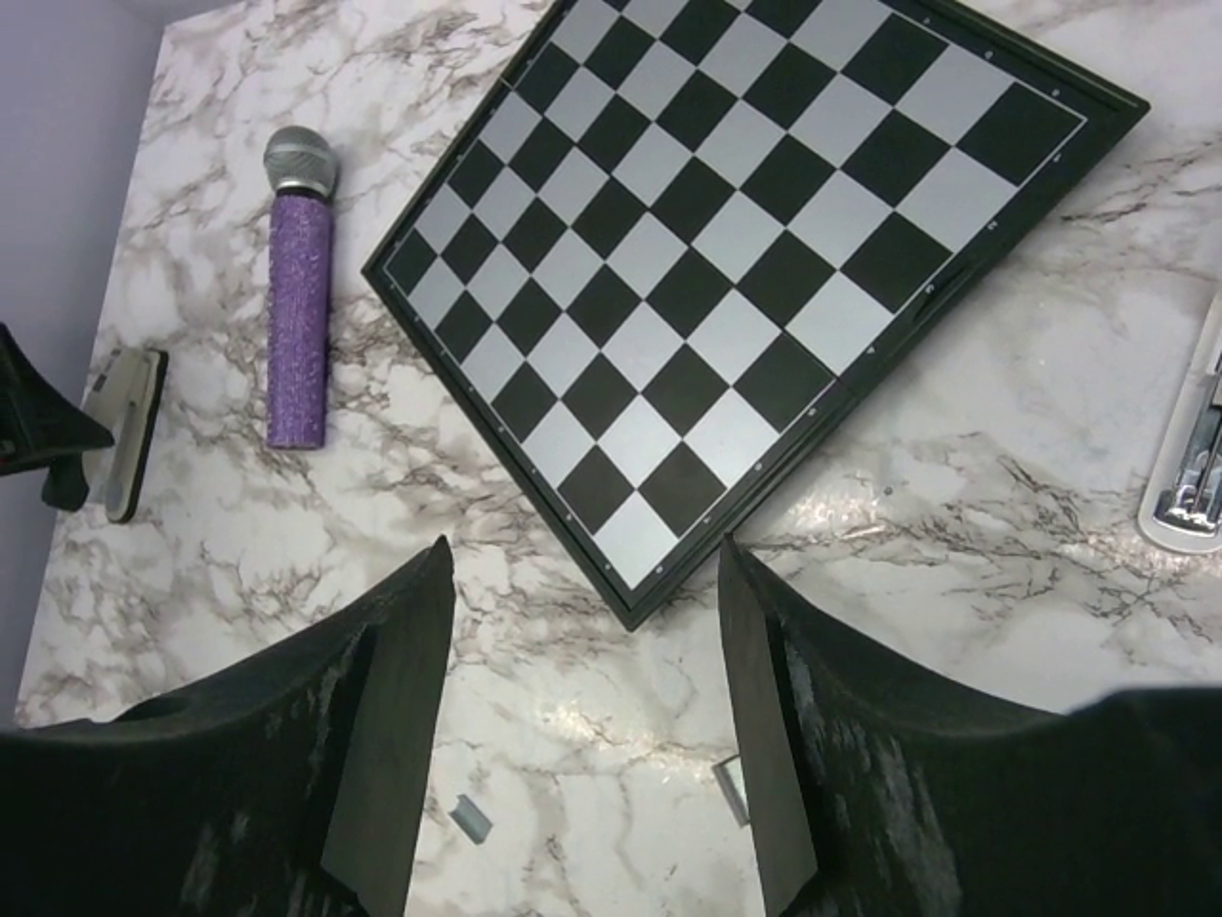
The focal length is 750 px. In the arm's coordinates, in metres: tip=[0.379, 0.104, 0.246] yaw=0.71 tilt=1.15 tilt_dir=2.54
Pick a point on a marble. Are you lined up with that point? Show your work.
Marble: at (957, 524)
Where the gripper would land if lowered straight down: (852, 592)
Gap right in the picture ≈ 0.048 m
Gap up in the picture ≈ 0.028 m
Picture right, in the arm's axes = (cos(yaw), sin(yaw)) = (cos(0.71), sin(0.71)) = (0.758, 0.652)
Picture up, in the arm's axes = (-sin(yaw), cos(yaw)) = (-0.652, 0.758)
Move = gap right × picture right + gap up × picture up = 0.048 × (0.758, 0.652) + 0.028 × (-0.652, 0.758) = (0.018, 0.053) m
Goal = tip + move = (0.379, 0.104) + (0.018, 0.053) = (0.397, 0.157) m
Length of the move = √(0.018² + 0.053²) = 0.056 m
Lined up (within 0.02 m)? 0.056 ≥ 0.02, so no
